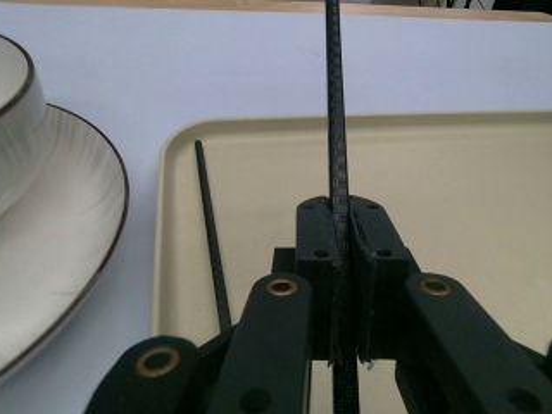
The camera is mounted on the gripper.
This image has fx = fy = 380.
> Depth-wise, which is further back, the point at column 432, row 87 or the point at column 225, row 159?
point at column 432, row 87
> Depth-wise, which is further back, the point at column 254, row 328 or the point at column 551, row 323?
point at column 551, row 323
> Depth-wise, which is further back, the point at column 192, row 394 or the point at column 364, row 95?
point at column 364, row 95
> From the camera, how far is the point at column 387, row 123 (mm)? Just the number.
264
> Distance between the point at column 254, row 328 and the point at column 192, row 394 please
(Unit: mm) Just the number.
13
